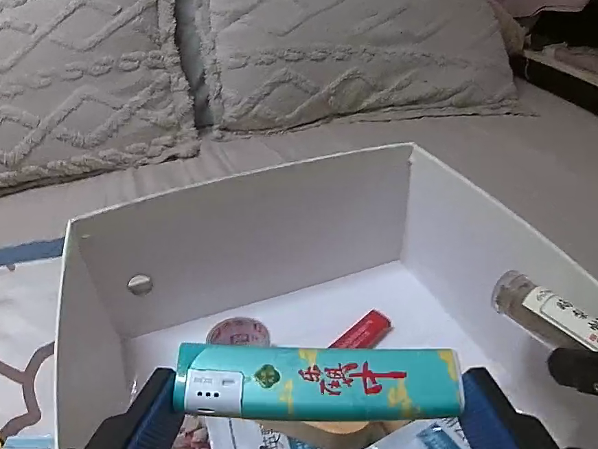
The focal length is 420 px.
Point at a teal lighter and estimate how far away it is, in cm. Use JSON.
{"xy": [318, 384], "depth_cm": 10.7}
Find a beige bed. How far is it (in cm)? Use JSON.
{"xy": [562, 177], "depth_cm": 56.5}
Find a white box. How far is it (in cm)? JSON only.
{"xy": [253, 232], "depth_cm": 30.2}
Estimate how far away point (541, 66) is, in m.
0.951
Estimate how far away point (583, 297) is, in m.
0.194
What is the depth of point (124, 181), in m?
0.555
